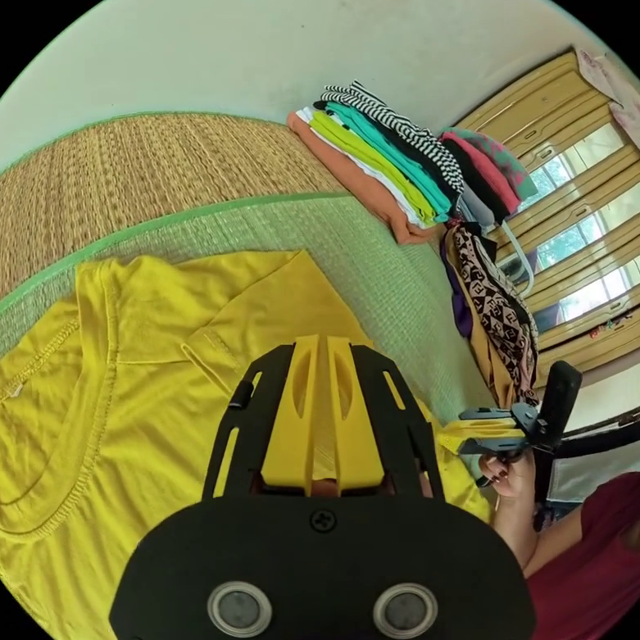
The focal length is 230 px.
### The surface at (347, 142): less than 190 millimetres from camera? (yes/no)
No.

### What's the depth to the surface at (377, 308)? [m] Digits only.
0.349

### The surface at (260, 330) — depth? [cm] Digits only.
21.9

